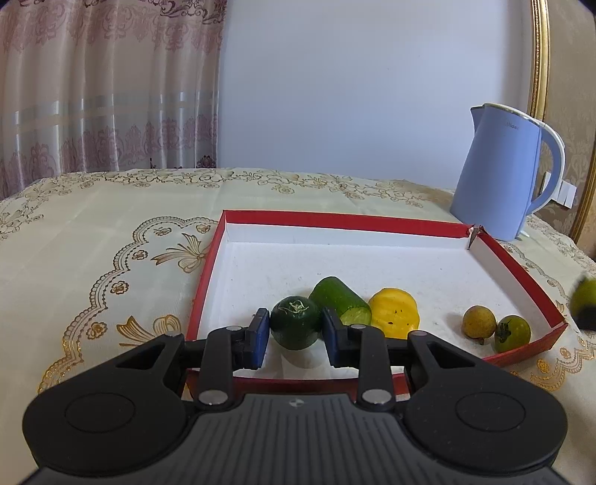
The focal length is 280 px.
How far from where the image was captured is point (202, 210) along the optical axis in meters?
0.347

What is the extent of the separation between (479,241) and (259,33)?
114.1 cm

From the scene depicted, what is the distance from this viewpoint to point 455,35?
66.0 cm

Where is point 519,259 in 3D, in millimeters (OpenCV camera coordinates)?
(361, 18, 342)

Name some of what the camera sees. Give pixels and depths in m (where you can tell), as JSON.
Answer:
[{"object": "yellow fruit", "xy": [395, 312], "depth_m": 0.185}, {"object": "red-walled white tray", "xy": [410, 224], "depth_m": 0.305}, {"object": "lace tablecloth", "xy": [93, 261]}, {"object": "dark green round fruit", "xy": [295, 322], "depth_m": 0.142}, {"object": "small green fruit", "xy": [512, 333], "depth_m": 0.161}, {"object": "blue electric kettle", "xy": [503, 175], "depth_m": 0.364}]

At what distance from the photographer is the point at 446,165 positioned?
953mm

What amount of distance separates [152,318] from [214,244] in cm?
7.9

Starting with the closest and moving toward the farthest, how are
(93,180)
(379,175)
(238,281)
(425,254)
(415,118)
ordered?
1. (238,281)
2. (425,254)
3. (93,180)
4. (415,118)
5. (379,175)

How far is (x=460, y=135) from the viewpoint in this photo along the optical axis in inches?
34.09

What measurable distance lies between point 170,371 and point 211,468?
41mm

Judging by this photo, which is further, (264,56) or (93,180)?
(264,56)

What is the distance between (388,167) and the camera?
1038 millimetres

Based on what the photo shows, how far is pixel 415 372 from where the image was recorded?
7.7 cm

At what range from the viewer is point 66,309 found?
0.167 m

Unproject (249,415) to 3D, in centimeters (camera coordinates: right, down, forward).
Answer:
(-1.0, 3.7, 5.3)

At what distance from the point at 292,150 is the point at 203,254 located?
955 millimetres

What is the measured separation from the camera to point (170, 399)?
0.055 meters

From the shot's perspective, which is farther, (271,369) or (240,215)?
(240,215)
